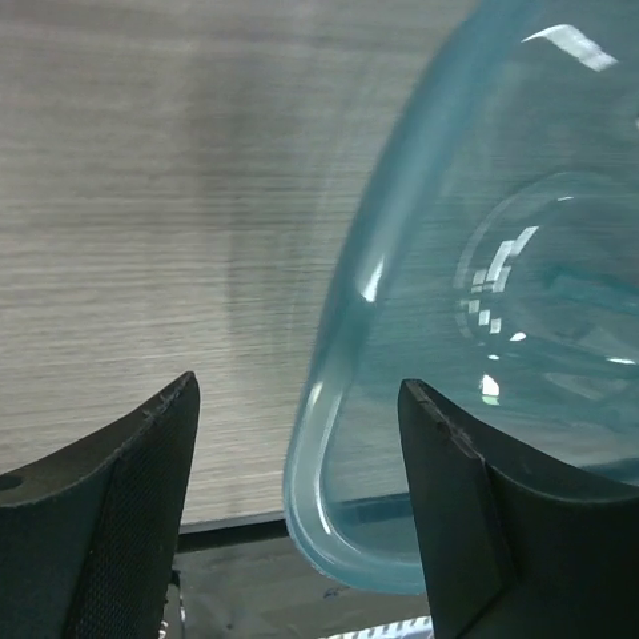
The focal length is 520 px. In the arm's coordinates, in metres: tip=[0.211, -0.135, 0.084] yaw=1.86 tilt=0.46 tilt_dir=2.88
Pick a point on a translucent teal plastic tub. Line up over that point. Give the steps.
Translucent teal plastic tub: at (523, 258)
Spot straight below the gripper: (257, 284)
Offset right in the picture ≈ 0.120 m
Offset up in the picture ≈ 0.002 m
Picture right, in the arm's axes = (cos(yaw), sin(yaw)) = (cos(1.86), sin(1.86)) = (-0.285, 0.958)
Picture up, in the arm's axes = (-sin(yaw), cos(yaw)) = (-0.958, -0.285)
Move = offset right * picture right + offset up * picture up = 0.120 * (-0.285, 0.958) + 0.002 * (-0.958, -0.285) = (-0.036, 0.114) m
Target = tip + move = (0.211, -0.135) + (-0.036, 0.114) = (0.175, -0.021) m
Length of the move = sqrt((-0.036)^2 + 0.114^2) = 0.120 m
Already lined up (within 0.02 m)? 0.120 >= 0.02, so no
